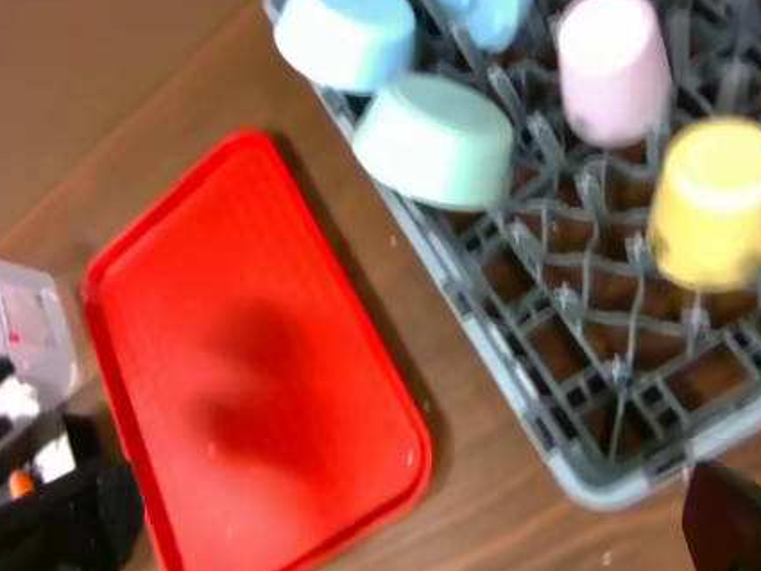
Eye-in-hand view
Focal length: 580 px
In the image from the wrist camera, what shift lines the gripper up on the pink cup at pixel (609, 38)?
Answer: 4.7 inches to the right / 2.2 inches up
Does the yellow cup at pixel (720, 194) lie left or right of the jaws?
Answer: Right
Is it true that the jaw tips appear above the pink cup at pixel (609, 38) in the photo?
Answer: No
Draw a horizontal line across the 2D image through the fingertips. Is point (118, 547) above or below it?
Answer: Below
